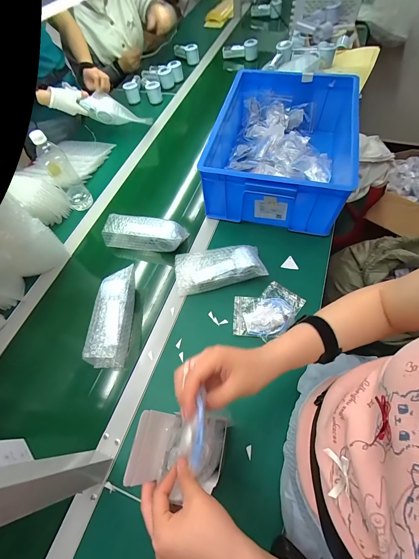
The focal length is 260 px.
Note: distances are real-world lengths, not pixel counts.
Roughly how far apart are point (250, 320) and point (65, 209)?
0.611m

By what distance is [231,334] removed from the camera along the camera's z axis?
561 mm

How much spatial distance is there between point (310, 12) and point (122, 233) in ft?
4.002

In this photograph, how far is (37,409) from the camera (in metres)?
0.656

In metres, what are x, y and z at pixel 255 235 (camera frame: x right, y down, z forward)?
(0.122, -0.115, 0.683)

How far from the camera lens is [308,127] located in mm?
865

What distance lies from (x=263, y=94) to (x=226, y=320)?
2.334 ft

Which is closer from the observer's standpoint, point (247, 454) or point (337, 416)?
point (337, 416)

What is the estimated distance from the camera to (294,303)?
1.903 ft

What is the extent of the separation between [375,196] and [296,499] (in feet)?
4.209

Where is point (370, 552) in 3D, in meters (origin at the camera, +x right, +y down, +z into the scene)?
(0.147, 0.249, 0.236)

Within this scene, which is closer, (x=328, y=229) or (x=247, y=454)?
(x=247, y=454)

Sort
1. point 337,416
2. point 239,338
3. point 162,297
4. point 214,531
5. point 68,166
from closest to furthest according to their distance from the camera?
point 214,531 → point 337,416 → point 239,338 → point 162,297 → point 68,166

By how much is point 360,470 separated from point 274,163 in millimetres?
733

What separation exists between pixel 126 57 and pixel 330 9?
832 millimetres

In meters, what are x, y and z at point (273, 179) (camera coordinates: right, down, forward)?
(0.138, -0.214, 0.557)

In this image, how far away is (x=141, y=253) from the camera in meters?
0.703

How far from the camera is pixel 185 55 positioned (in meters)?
1.129

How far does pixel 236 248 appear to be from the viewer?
1.964 ft

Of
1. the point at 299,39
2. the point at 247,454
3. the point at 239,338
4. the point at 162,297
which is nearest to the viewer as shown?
the point at 247,454

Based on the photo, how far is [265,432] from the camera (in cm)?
46.7

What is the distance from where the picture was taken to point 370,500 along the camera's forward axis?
0.214m

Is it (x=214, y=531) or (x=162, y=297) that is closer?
(x=214, y=531)
